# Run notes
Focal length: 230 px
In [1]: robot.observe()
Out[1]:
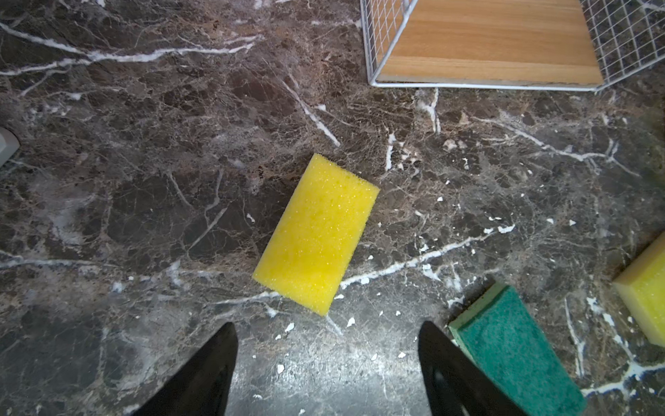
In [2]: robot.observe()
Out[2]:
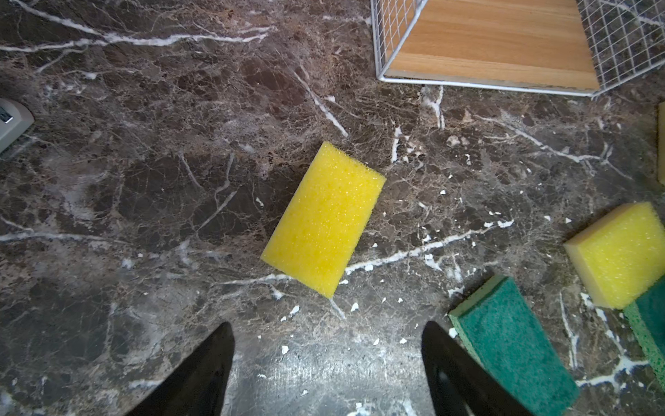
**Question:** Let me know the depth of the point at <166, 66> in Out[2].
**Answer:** 22.6 centimetres.

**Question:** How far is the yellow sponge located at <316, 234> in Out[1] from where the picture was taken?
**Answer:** 20.0 centimetres.

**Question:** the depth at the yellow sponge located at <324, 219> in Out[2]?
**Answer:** 20.5 centimetres.

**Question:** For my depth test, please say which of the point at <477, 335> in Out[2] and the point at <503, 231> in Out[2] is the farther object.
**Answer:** The point at <503, 231> in Out[2].

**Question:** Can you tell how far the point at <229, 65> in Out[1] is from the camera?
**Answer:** 23.5 centimetres.

